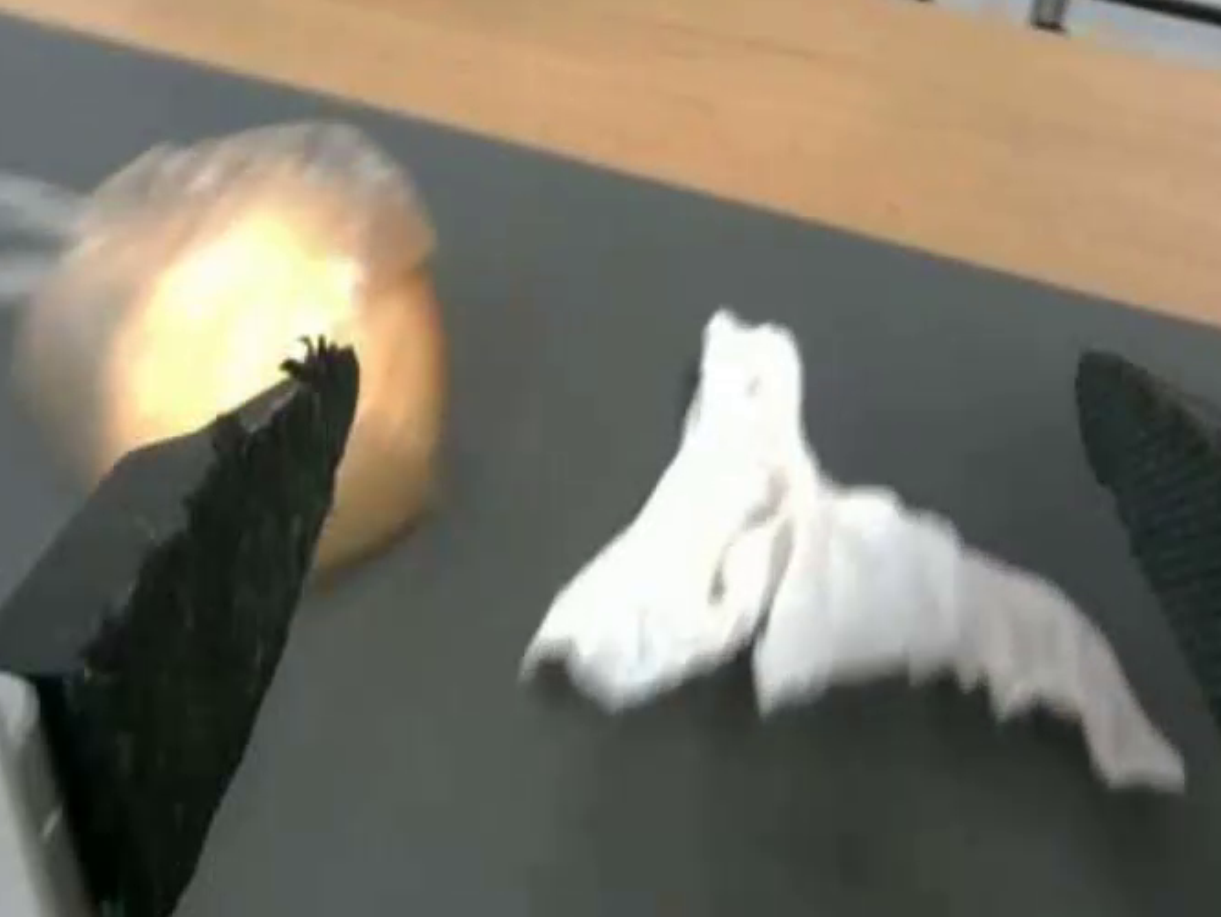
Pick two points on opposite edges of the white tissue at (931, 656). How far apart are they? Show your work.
Actual span ≈ 12.4 cm
Edges: (650, 499), (1172, 790)
Span in pixels = √((1172 - 650)² + (790 - 499)²) = 598 px
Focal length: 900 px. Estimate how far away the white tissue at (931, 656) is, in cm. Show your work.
Distance = focal length × actual span / span in pixels = 900 × 12.4 / 598 = 18.7 cm
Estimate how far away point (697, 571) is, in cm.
19.0
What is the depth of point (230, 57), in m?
0.384
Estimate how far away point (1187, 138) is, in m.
0.437
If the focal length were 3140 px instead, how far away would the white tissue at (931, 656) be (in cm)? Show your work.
Distance = focal length × actual span / span in pixels = 3140 × 12.4 / 598 = 65.1 cm
